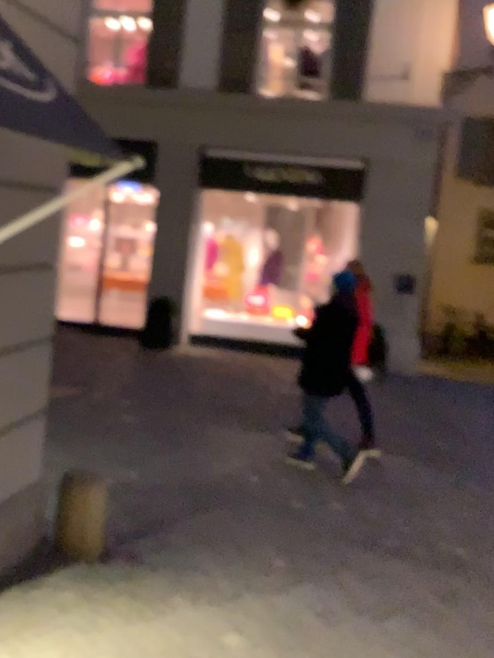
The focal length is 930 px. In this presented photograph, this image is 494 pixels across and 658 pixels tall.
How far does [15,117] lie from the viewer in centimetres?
266

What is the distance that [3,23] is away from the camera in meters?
3.66

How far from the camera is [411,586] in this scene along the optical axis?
5116 mm

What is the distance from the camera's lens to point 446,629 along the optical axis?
15.4 ft

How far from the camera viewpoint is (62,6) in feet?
14.3

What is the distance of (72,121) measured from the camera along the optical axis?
307cm

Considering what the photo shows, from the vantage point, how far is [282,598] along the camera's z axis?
483cm
